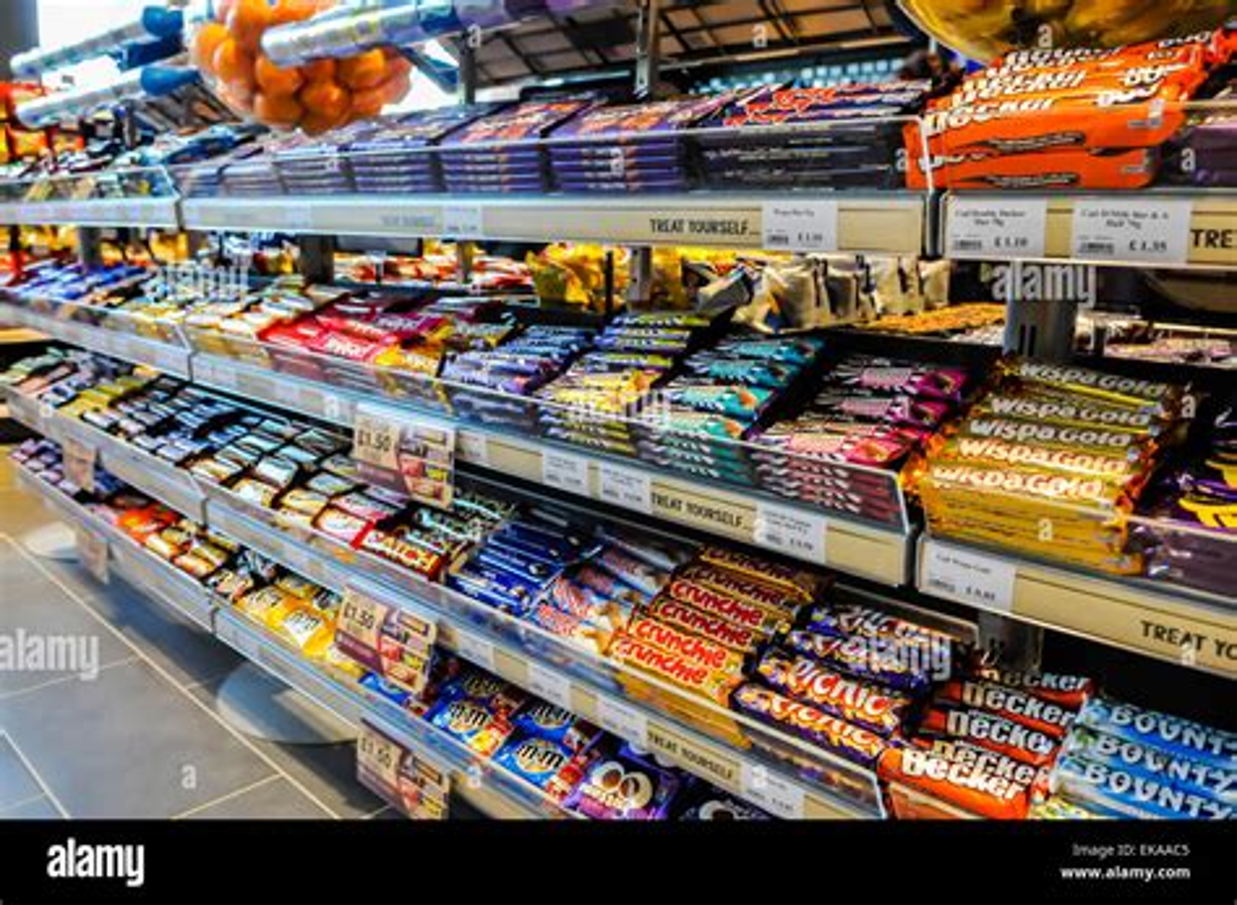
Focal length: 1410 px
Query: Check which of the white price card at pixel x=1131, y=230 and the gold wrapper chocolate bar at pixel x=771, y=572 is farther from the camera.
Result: The gold wrapper chocolate bar.
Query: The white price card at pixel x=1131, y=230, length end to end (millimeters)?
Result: Approx. 69 mm.
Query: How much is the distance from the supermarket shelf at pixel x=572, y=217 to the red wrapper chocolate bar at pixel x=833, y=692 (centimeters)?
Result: Approx. 43.6 cm.
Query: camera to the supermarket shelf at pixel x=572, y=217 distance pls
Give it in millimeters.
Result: Approx. 1163 mm.
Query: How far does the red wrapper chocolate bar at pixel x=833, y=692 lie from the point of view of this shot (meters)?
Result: Approx. 1.079 m.
